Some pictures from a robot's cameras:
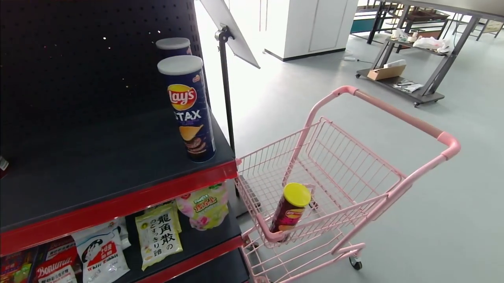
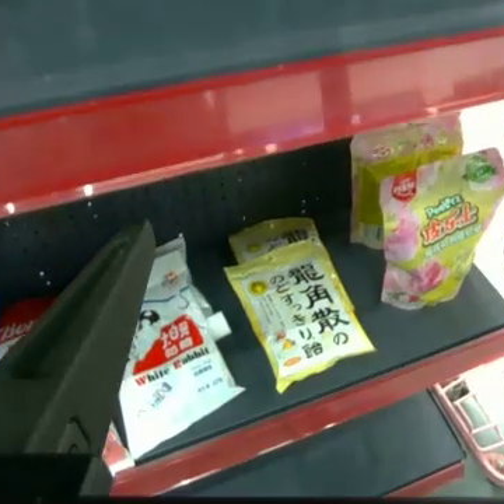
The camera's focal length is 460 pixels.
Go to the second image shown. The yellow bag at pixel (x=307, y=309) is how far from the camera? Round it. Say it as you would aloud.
twenty-three inches
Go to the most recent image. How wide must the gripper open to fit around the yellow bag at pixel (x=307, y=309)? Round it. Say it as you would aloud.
five inches
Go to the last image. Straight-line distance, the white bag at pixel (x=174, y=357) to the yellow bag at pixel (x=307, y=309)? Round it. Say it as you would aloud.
seven inches
